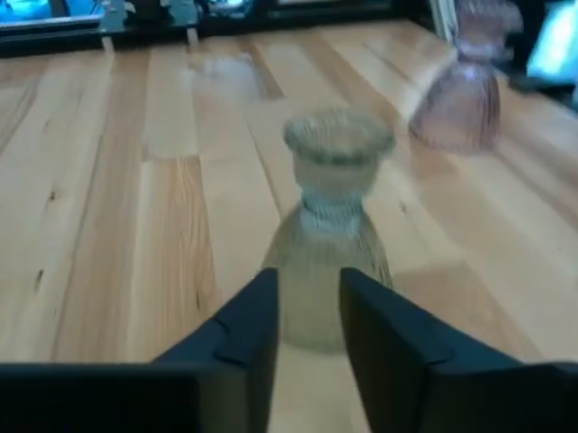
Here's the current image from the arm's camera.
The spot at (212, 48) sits twenty-one inches from the camera.
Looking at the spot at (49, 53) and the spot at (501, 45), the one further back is the spot at (49, 53).
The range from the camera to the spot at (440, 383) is two inches.
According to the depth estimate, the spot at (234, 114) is fifteen inches from the camera.
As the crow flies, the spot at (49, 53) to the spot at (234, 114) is thirteen inches.
